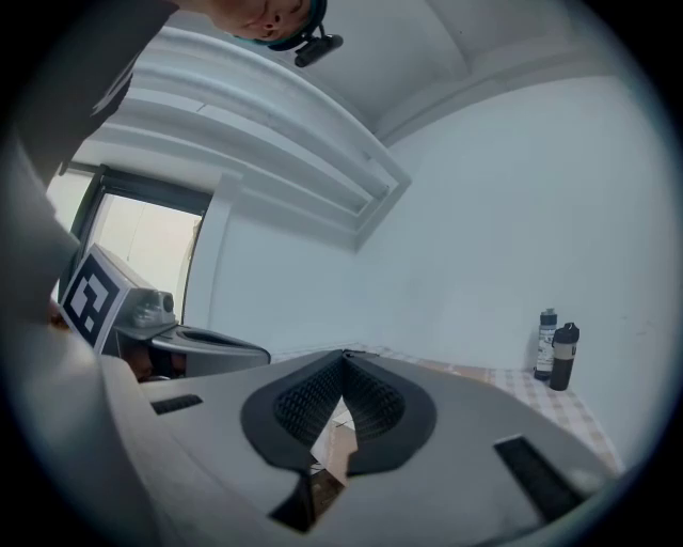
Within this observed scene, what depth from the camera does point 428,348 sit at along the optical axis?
74.8 cm

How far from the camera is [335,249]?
1.188 metres

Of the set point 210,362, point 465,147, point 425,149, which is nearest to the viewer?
point 210,362

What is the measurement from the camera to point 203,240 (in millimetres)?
592

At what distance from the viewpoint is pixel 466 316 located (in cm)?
64.4

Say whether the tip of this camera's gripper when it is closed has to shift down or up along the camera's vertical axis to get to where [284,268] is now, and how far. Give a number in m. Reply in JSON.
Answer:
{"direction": "up", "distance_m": 0.063}

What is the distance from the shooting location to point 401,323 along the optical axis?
2.958 ft

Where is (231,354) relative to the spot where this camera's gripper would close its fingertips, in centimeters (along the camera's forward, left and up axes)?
(0.1, 8.4, -1.6)

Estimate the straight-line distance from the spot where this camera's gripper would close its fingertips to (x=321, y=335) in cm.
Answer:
98.6

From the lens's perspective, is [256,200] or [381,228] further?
[381,228]

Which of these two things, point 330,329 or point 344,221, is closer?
point 330,329

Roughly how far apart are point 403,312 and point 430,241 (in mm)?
441

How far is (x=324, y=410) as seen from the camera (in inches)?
3.13

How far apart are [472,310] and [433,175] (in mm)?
845

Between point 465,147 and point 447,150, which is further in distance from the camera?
point 447,150

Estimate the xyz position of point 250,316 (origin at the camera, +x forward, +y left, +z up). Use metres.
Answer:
(0.744, 0.472, -0.238)

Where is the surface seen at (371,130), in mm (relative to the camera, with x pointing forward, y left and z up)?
(1571, -359, 1688)

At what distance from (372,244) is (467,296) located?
2.399 feet

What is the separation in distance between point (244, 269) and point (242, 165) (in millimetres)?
602

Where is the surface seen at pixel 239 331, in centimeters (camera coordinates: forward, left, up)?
(69.7, 51.3, -30.7)

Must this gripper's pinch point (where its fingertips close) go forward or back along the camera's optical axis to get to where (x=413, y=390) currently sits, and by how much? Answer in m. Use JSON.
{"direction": "back", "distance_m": 0.054}

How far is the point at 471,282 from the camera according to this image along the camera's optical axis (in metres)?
0.657

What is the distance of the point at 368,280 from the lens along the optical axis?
1.160 metres

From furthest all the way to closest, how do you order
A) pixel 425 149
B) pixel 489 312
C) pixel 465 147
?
pixel 425 149
pixel 465 147
pixel 489 312

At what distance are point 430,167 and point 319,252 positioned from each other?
966 millimetres

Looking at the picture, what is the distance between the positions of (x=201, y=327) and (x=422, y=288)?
1.128 meters

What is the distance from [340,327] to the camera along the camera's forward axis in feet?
3.669
